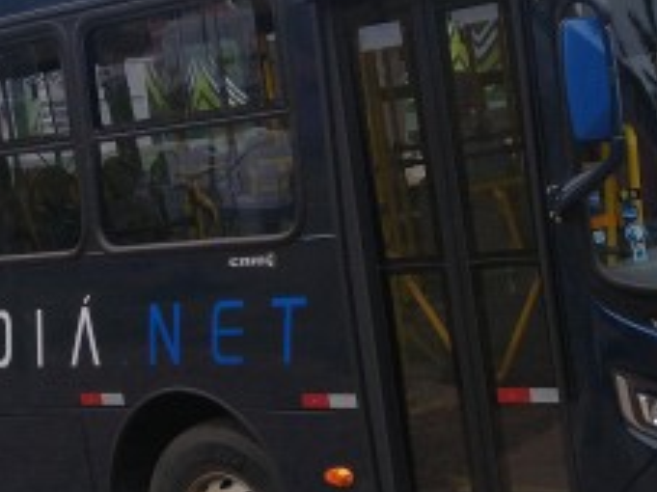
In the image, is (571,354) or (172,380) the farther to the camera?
(172,380)

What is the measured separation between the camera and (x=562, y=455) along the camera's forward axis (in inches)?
276

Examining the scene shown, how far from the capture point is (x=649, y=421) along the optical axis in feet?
22.3

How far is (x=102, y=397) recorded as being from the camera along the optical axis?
8.67 metres

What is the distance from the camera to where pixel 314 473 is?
7.84 metres

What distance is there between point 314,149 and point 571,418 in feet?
4.96

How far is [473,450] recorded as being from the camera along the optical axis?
732cm

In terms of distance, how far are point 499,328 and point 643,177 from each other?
782 millimetres

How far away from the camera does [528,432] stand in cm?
713

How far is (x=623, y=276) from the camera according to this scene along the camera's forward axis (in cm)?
680

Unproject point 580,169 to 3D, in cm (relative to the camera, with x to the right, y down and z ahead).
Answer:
(87, -27, 683)

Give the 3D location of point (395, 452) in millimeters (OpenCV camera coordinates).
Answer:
(253, 794, 7555)

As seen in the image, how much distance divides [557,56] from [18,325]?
130 inches

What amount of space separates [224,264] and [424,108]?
123 cm

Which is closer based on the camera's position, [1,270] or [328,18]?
[328,18]

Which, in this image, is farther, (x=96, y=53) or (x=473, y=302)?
(x=96, y=53)

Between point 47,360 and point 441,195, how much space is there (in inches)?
96.3

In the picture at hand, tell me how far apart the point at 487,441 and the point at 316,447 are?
0.84m

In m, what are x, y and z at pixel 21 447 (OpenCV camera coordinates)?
(-1.44, 0.95, 9.13)

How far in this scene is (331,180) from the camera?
7607mm

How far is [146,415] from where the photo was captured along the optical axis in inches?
338
